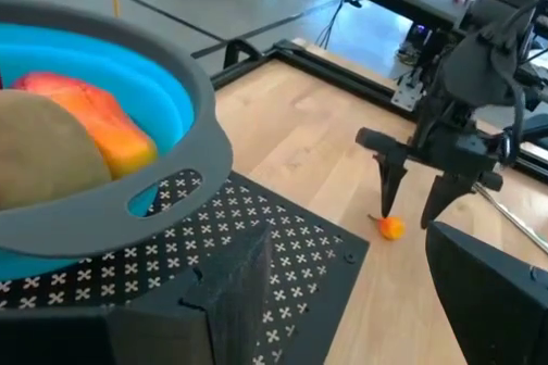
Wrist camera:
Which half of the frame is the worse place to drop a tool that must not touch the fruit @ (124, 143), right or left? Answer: left
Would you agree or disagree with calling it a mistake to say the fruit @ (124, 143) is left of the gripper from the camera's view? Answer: disagree
